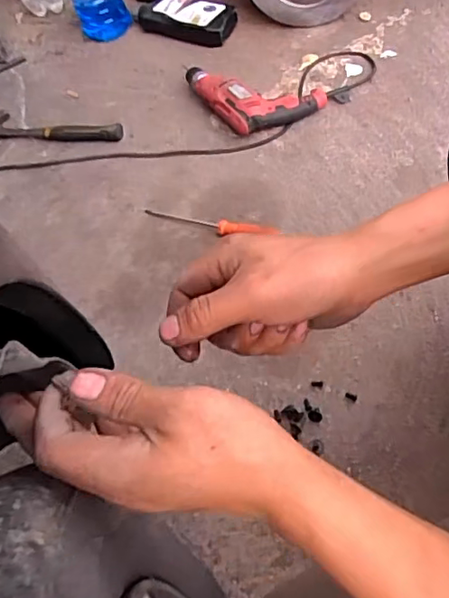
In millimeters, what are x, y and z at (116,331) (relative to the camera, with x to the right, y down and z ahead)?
(-155, 36, 895)

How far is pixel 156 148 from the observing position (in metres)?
1.07

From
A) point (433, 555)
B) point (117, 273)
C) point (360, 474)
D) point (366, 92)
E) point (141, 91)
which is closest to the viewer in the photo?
point (433, 555)

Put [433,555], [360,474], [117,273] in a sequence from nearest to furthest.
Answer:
[433,555] < [360,474] < [117,273]

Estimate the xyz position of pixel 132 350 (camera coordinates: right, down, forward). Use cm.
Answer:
(-12.8, 6.2, 87.5)

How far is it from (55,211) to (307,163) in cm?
47.3

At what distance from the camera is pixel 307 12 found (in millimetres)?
1174

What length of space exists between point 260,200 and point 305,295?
0.68 m

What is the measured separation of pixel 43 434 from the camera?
313 millimetres

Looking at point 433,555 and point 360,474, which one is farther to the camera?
point 360,474

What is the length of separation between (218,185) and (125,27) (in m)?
0.59

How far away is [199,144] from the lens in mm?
1075

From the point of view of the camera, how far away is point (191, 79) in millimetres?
1125

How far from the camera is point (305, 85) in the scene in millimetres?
1111

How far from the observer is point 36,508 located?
0.999 feet

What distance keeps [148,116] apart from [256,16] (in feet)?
1.31

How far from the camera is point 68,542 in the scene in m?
0.29

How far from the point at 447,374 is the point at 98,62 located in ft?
3.34

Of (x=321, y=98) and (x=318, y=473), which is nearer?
(x=318, y=473)

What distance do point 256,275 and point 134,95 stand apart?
961 millimetres

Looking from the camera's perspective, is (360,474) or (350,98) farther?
(350,98)

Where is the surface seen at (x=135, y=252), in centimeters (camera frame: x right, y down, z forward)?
(-14.3, -9.2, 96.7)

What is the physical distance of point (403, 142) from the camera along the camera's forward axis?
3.179 feet
